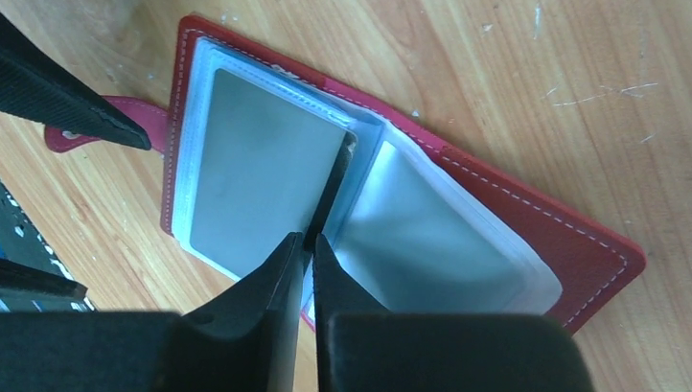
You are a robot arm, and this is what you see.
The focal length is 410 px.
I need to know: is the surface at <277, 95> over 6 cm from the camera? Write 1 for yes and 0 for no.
1

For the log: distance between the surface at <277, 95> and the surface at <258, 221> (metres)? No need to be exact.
Around 0.05 m.

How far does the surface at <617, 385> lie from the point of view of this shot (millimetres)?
Around 145 mm.

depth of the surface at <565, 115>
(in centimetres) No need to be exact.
Around 11 cm.

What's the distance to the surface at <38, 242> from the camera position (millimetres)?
Around 261 mm.

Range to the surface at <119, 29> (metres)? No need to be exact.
Around 0.16 m.

